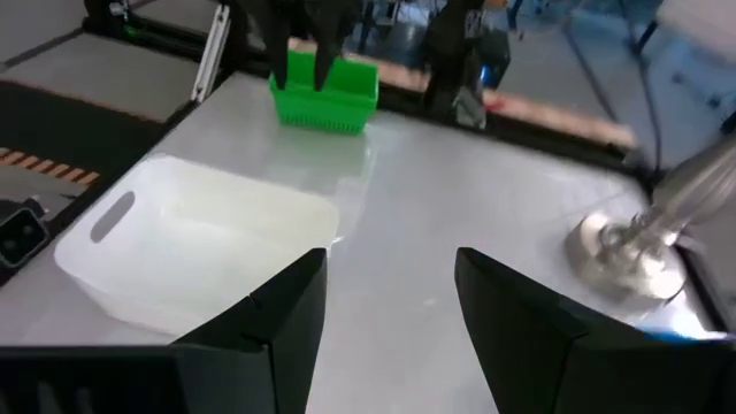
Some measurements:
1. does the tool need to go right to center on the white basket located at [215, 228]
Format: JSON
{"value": false}
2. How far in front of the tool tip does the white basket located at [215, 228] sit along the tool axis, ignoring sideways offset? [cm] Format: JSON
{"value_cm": 27.5}
